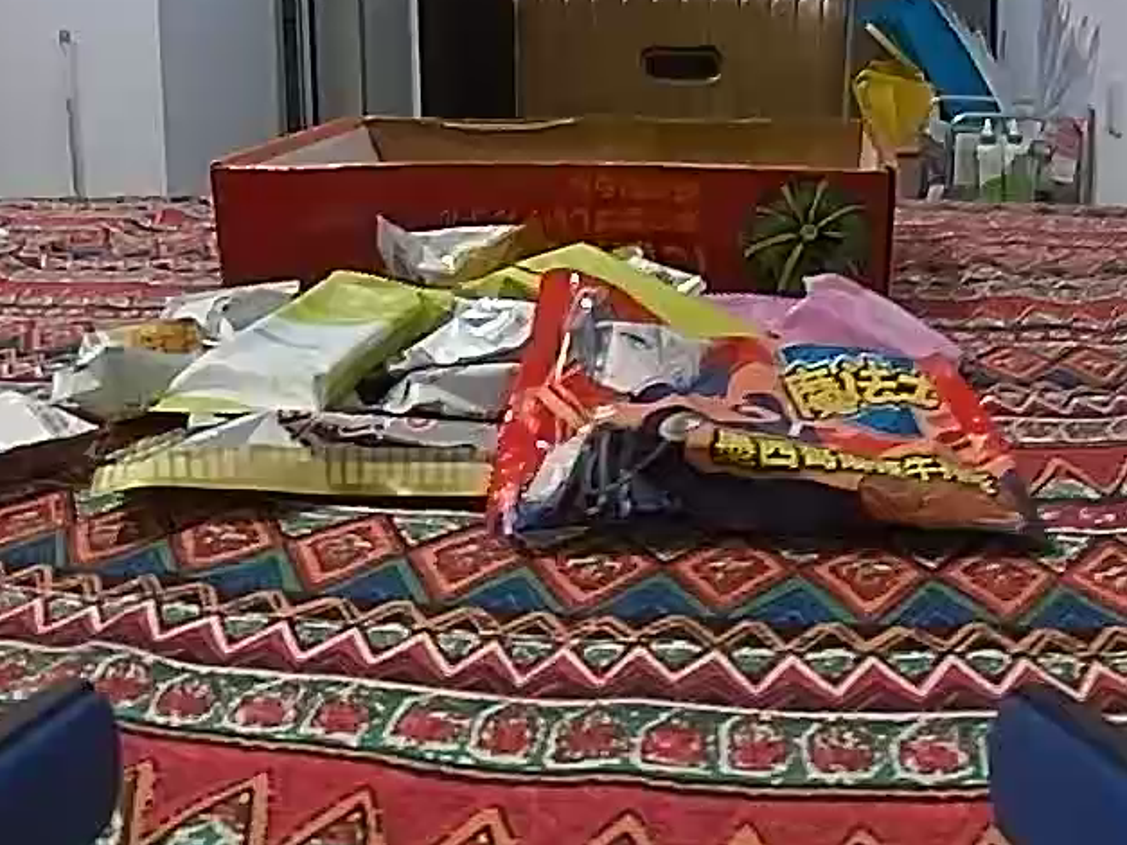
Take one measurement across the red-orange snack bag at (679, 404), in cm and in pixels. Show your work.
Actual size ≈ 14.7 cm
Endpoints: (509, 405), (980, 403)
Apparent size = sqrt((980 - 509)^2 + (405 - 403)^2) = 471 px
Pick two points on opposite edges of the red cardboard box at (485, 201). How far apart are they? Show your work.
Actual size ≈ 32.1 cm
Endpoints: (212, 199), (892, 205)
Apparent size = sqrt((892 - 212)^2 + (205 - 199)^2) = 680 px
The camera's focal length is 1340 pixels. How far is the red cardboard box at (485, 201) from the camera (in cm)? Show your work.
Distance from the camera = focal length * actual size / apparent size = 1340 * 32.1 / 680 = 63.3 cm
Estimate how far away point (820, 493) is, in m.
0.360
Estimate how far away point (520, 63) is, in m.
1.514
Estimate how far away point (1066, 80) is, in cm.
235.9
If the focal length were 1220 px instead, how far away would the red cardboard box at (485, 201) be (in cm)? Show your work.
Distance from the camera = focal length * actual size / apparent size = 1220 * 32.1 / 680 = 57.6 cm
